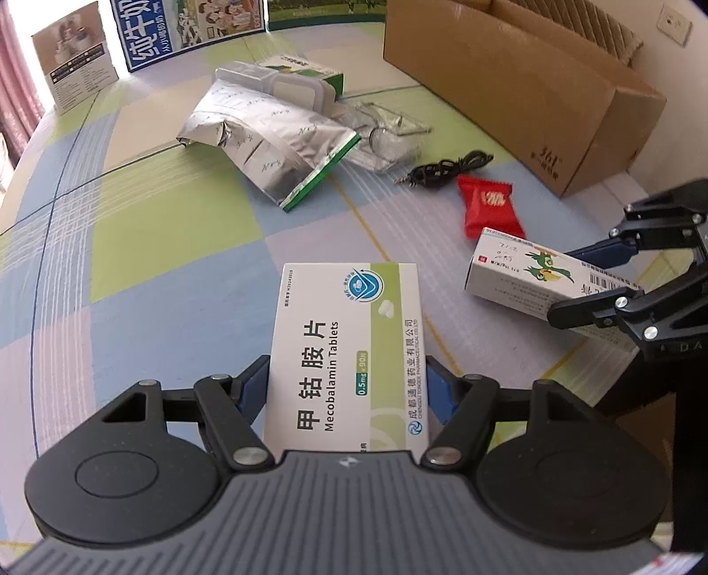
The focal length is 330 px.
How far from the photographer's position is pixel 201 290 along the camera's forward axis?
0.683 ft

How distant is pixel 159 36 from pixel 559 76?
0.608 meters

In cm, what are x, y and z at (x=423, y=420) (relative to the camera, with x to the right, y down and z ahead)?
(2.8, 5.2, 12.2)

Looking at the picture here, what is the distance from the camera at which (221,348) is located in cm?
18.8

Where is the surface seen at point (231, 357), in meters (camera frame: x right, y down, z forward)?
(-0.070, 0.041, 0.186)

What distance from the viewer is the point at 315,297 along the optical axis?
0.151 m

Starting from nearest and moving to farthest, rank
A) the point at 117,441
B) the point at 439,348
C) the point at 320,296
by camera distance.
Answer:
1. the point at 117,441
2. the point at 320,296
3. the point at 439,348

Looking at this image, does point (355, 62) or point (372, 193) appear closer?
point (372, 193)

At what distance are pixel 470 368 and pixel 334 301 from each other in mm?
96

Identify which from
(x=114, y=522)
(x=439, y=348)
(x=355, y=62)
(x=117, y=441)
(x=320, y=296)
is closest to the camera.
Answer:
(x=114, y=522)

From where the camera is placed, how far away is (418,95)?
13.99 inches

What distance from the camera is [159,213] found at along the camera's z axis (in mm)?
244

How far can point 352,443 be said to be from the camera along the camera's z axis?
0.117m

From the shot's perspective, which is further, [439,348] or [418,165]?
[418,165]

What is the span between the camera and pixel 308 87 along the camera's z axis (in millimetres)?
249

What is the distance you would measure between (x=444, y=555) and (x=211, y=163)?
12.51 inches

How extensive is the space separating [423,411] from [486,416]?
0.050 metres

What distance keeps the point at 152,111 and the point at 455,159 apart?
37.3 cm

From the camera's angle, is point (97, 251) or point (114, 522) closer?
point (114, 522)

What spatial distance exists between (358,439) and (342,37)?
1.987 ft

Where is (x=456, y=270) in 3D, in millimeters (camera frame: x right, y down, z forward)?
(73, -12, 224)

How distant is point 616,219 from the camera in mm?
268

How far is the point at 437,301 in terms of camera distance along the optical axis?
0.211 metres
